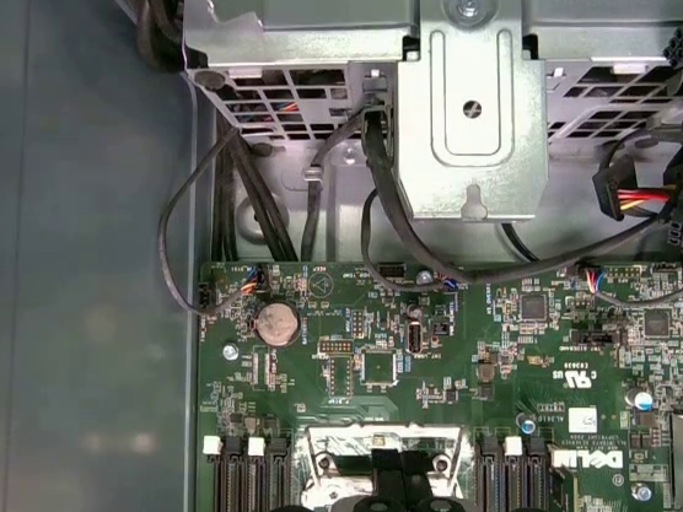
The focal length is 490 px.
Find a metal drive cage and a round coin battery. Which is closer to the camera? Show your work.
Metal drive cage: at (471, 104), depth ~ 15.9 cm
Round coin battery: at (279, 323), depth ~ 23.1 cm
Comparison: 15.9 < 23.1
Answer: metal drive cage
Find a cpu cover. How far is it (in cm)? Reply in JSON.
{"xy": [327, 464], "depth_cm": 22.9}
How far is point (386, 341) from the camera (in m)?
0.235
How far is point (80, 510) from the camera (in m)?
0.148
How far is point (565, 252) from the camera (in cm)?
24.7
